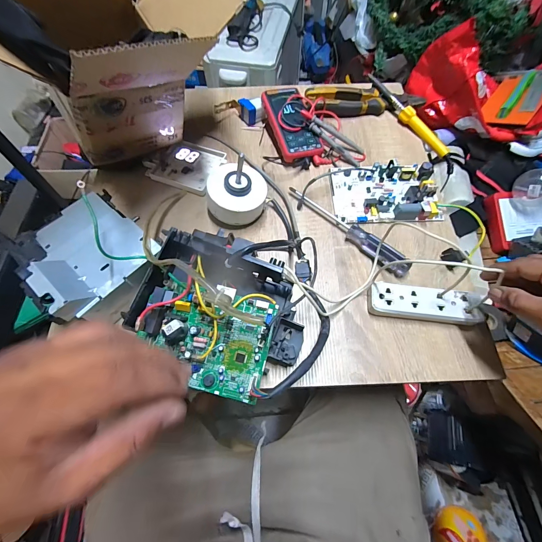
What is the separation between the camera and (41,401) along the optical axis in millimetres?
138

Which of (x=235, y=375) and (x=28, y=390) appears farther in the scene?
(x=235, y=375)

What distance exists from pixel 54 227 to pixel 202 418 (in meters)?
0.696

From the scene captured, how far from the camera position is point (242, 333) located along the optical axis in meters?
0.354

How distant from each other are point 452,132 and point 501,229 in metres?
0.352

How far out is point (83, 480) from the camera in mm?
152

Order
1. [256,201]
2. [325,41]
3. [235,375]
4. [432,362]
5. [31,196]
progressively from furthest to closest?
[325,41], [31,196], [256,201], [432,362], [235,375]

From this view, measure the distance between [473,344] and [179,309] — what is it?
0.388m

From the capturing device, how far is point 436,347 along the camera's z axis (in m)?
0.389

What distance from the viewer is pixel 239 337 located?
1.160ft

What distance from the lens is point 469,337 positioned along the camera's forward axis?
1.300 ft

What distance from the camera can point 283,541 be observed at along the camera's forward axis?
1.334ft

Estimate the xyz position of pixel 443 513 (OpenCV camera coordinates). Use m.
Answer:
(0.519, 0.732, 0.890)

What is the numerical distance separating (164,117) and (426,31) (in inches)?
36.36

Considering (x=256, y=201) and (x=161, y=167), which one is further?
(x=161, y=167)

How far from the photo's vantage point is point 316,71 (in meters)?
1.620

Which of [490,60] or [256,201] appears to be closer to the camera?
[256,201]

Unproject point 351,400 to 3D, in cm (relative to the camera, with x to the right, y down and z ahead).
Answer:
(13.5, 21.7, 49.6)

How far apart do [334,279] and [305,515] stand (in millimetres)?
329

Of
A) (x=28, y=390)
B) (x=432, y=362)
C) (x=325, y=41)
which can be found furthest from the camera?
(x=325, y=41)

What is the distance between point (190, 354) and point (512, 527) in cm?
118.2

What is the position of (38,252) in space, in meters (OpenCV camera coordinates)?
(-0.317, -0.025, 0.404)

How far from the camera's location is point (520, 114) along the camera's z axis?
2.699ft
